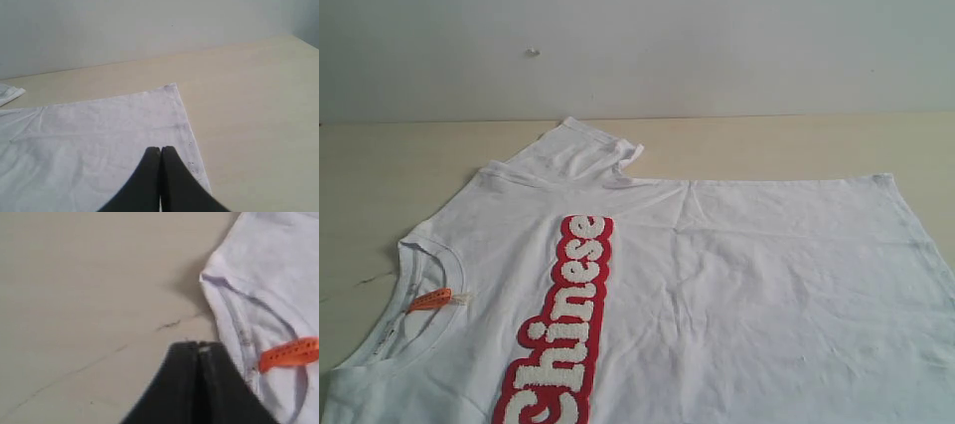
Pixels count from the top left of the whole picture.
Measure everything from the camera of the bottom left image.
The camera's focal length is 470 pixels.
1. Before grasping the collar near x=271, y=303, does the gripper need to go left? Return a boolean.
false
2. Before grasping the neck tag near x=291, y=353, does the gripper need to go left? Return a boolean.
false
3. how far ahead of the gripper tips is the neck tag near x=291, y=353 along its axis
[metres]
0.192 metres.
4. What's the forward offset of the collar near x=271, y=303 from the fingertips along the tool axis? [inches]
10.4 inches along the approach axis.
